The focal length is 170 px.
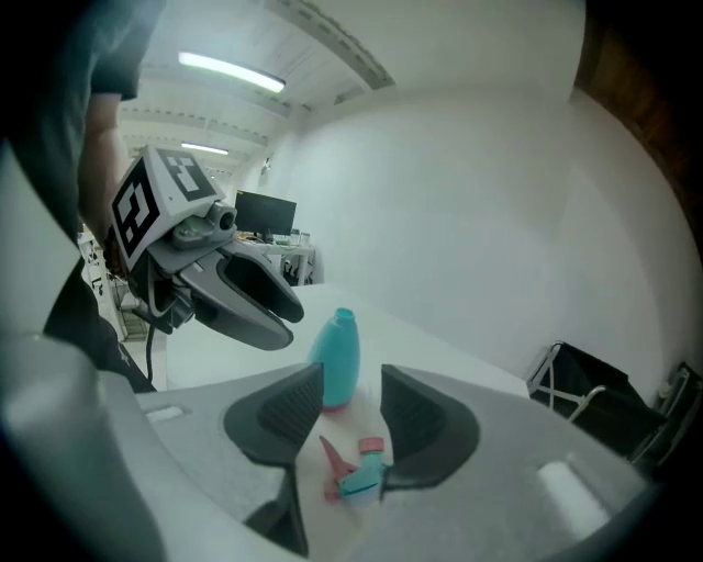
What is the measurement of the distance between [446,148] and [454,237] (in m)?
0.678

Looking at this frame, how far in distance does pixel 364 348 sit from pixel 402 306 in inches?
37.84

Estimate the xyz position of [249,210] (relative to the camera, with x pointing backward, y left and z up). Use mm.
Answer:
(-1307, 926, 627)

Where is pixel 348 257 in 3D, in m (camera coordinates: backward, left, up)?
(-1.586, 0.031, 0.210)

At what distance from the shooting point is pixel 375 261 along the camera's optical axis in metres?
1.399

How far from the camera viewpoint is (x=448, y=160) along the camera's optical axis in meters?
0.934

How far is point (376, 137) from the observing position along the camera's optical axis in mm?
1276

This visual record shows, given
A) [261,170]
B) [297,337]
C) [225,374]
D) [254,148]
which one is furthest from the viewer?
[254,148]

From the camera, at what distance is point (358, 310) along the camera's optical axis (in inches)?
22.30

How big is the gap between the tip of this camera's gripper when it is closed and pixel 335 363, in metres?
0.091

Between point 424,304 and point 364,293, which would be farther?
point 364,293

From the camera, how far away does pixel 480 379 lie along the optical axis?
32.1 cm

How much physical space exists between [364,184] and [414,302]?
1128mm

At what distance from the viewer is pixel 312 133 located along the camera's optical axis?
1.879 meters

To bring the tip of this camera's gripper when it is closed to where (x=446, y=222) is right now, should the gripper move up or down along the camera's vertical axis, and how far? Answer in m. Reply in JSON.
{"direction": "up", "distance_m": 0.441}

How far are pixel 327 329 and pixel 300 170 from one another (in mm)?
2569

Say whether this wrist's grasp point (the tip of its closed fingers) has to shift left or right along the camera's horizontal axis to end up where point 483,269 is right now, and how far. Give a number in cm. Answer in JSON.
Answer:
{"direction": "right", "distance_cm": 83.4}

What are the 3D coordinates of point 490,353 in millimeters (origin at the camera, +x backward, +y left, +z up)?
(-852, -914, -495)

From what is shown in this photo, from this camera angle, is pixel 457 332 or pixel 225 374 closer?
pixel 225 374

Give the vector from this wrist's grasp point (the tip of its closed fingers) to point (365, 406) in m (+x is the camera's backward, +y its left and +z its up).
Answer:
(-0.120, -0.028, -0.151)

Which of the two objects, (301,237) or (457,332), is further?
(301,237)

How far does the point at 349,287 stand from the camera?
160.4 centimetres

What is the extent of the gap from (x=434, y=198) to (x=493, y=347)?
3.591 feet

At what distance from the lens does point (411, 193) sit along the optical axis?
114.7 cm

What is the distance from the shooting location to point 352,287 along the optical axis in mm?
1582

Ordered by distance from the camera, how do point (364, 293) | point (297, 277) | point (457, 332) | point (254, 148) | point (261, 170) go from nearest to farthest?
1. point (457, 332)
2. point (364, 293)
3. point (297, 277)
4. point (261, 170)
5. point (254, 148)

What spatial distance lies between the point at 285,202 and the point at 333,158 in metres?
0.769
